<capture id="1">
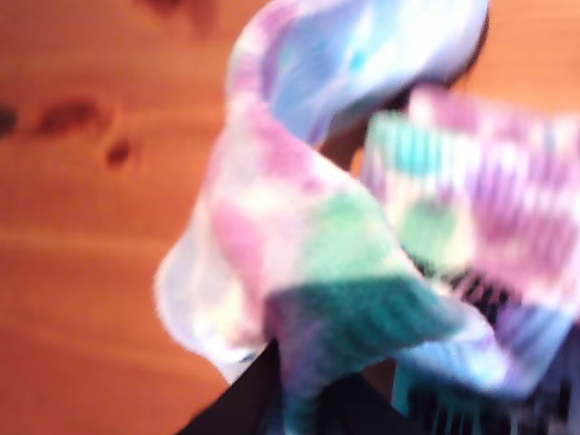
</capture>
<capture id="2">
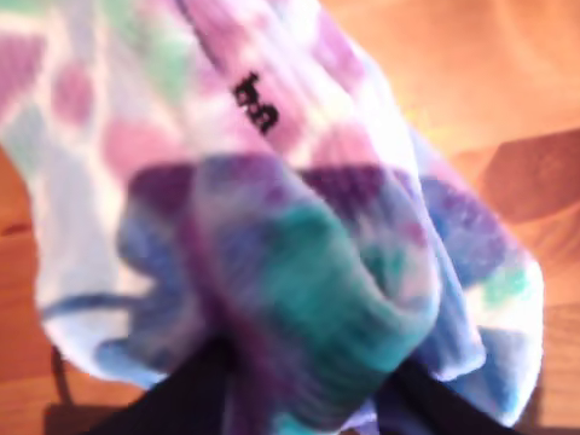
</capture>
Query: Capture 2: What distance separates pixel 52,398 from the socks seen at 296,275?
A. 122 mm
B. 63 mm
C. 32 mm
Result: A
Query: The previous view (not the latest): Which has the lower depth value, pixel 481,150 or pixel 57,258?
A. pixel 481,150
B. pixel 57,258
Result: A
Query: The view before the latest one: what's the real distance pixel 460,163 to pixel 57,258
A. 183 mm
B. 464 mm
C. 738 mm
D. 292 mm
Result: A
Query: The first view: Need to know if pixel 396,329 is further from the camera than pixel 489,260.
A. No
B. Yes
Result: A
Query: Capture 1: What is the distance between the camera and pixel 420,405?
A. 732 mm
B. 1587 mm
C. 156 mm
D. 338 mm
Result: C
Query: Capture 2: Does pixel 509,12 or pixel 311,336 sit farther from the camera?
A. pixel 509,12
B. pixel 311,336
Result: A
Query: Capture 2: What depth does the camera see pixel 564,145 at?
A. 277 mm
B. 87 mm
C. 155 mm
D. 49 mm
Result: C
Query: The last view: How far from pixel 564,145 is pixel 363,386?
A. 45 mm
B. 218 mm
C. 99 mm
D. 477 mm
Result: C
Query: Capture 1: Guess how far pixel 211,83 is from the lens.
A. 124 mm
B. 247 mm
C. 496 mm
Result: B
